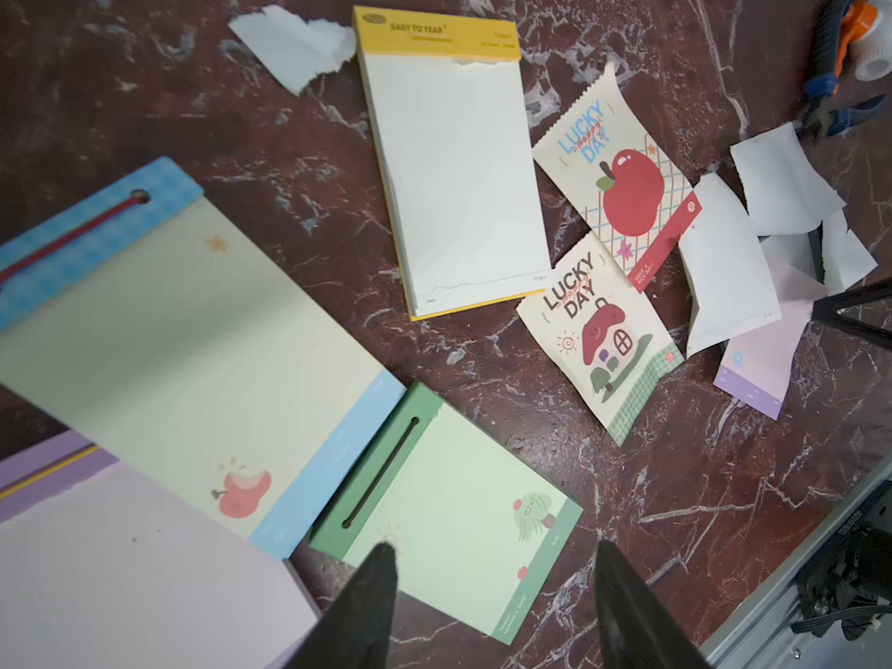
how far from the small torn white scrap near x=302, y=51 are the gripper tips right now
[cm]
around 23.1 cm
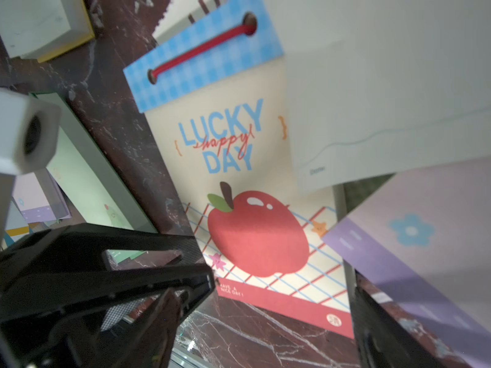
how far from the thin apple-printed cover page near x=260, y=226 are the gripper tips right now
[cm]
around 3.1 cm
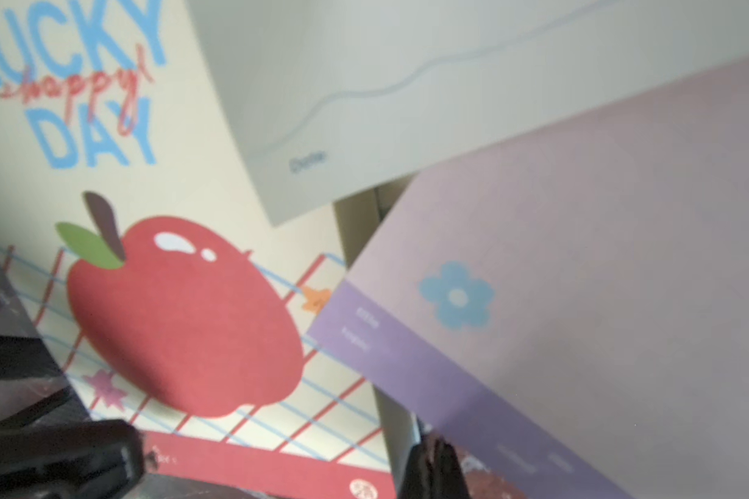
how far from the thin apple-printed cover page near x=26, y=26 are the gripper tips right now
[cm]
around 11.1 cm
